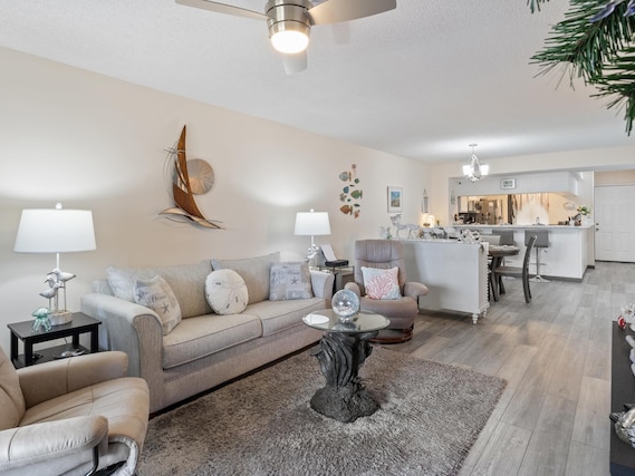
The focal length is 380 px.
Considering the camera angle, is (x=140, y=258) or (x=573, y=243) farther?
(x=573, y=243)

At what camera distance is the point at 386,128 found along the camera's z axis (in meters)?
4.88

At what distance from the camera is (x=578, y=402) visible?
8.56 feet

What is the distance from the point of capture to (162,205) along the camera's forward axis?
343cm

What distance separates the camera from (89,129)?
2.96 m

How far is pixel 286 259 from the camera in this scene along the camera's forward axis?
4670 mm

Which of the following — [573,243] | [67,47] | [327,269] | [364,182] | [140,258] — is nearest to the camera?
[67,47]

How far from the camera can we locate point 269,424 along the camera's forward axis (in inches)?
93.2

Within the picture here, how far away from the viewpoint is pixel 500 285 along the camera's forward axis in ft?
19.8

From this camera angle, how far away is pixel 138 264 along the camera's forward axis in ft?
10.7

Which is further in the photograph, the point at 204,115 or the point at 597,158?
the point at 597,158

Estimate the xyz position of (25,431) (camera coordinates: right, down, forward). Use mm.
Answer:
(-1013, 673, 1296)

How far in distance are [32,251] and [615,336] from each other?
373cm

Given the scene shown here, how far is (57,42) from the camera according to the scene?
8.19 feet

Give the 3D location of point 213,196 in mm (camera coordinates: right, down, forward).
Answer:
(-1058, -421, 3823)

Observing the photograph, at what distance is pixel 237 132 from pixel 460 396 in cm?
326

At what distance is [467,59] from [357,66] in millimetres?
809

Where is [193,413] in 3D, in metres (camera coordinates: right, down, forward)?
(-0.83, 1.18, 2.53)

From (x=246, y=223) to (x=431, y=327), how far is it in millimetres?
2462

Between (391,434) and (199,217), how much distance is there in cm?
253

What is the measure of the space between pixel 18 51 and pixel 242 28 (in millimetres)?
1653

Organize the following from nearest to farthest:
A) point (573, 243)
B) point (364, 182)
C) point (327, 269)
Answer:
1. point (327, 269)
2. point (364, 182)
3. point (573, 243)

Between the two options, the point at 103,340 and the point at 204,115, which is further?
the point at 204,115
